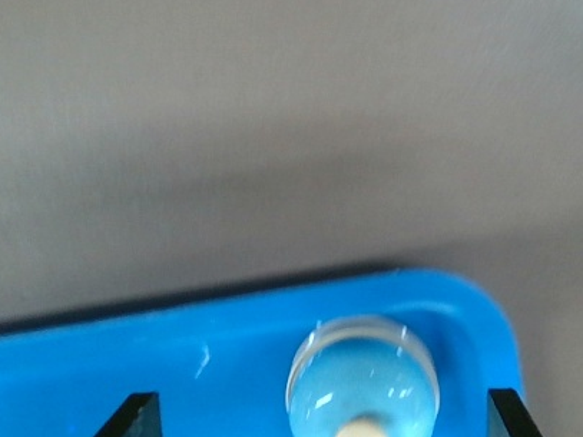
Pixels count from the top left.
farther from lens, the light blue bell seen at <361, 403> or the surface at <109, 366>	the surface at <109, 366>
straight-line distance the surface at <530, 215> to the light blue bell seen at <361, 403>	10.0 cm
the surface at <217, 291> ↔ the surface at <225, 3> distance	11.8 cm
spatial distance the surface at <241, 245> to the surface at <189, 27>	9.0 cm
the surface at <189, 27> distance from viewpoint	22.2 cm
distance from camera to the surface at <410, 29>	20.8 cm
